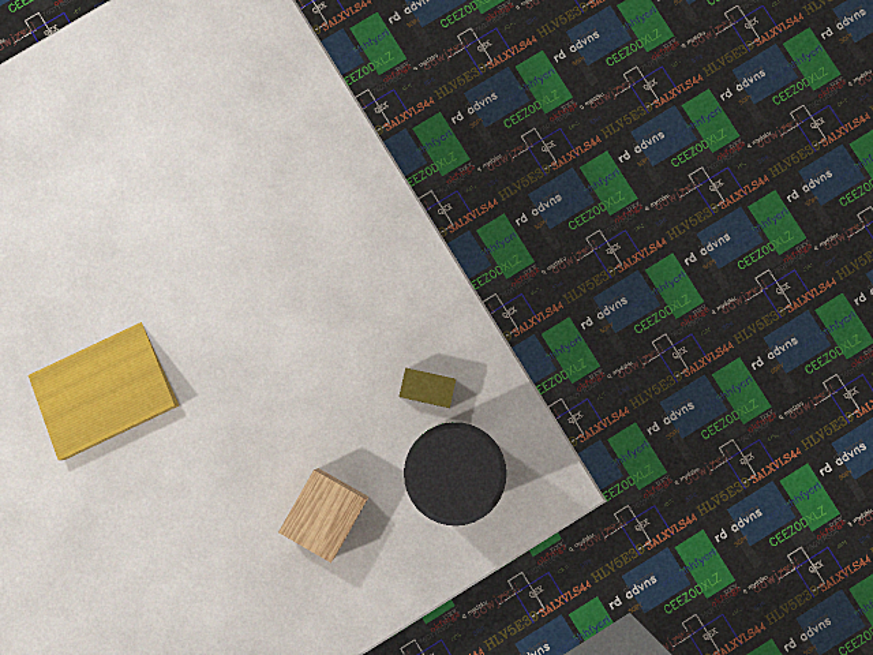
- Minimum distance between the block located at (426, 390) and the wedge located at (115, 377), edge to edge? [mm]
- 167 millimeters
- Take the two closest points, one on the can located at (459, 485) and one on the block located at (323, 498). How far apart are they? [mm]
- 34 millimeters
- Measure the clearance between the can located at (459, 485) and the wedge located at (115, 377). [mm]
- 178 millimeters
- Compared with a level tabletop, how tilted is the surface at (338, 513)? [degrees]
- 0°
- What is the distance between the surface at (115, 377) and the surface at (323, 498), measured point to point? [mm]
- 185 millimeters
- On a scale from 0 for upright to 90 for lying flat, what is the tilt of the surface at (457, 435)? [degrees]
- 88°
